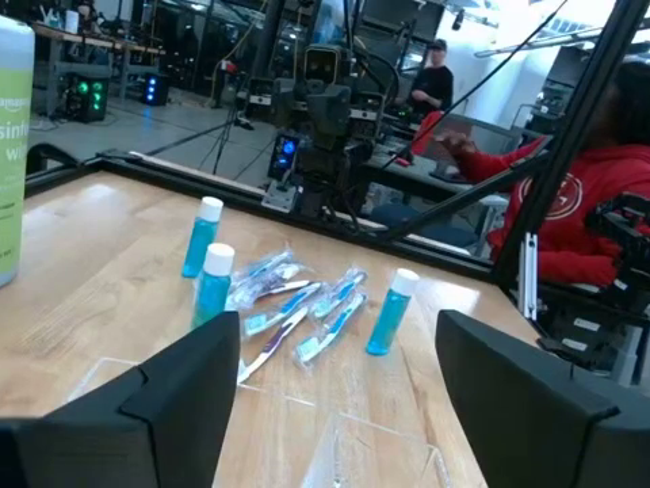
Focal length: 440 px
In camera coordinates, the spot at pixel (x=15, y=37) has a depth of 29.3 cm.
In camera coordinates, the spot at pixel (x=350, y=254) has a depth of 72.1 cm.
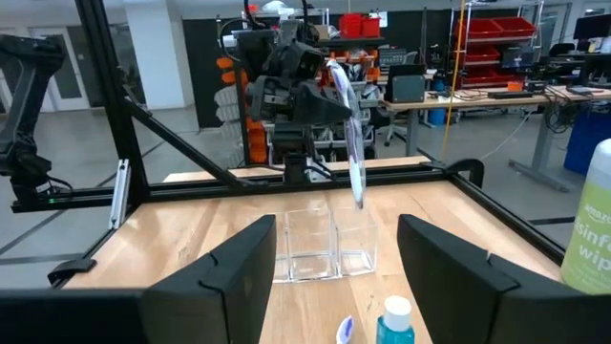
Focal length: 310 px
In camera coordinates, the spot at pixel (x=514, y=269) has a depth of 6.6 cm.
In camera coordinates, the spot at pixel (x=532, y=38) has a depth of 399.8 cm.
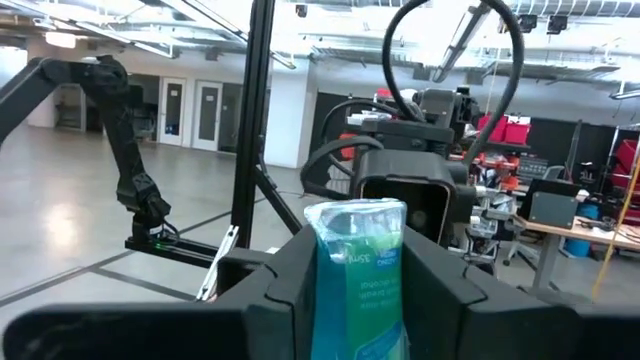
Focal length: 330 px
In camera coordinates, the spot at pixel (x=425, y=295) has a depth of 7.4 cm.
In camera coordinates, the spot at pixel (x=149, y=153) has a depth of 511.6 cm.
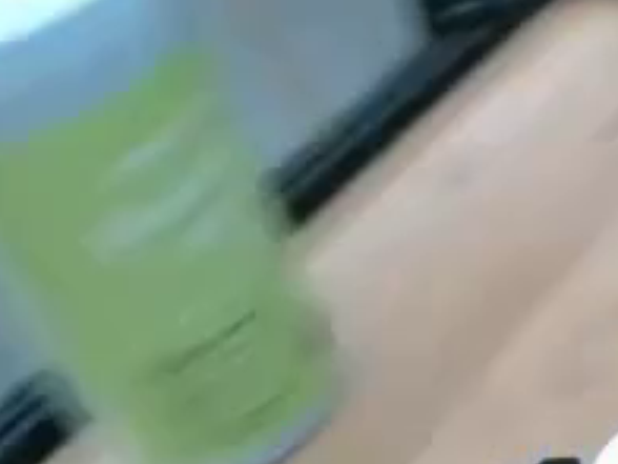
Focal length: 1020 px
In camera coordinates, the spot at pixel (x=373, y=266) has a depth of 54.3 cm.
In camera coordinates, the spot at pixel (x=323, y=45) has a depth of 262.9 cm.
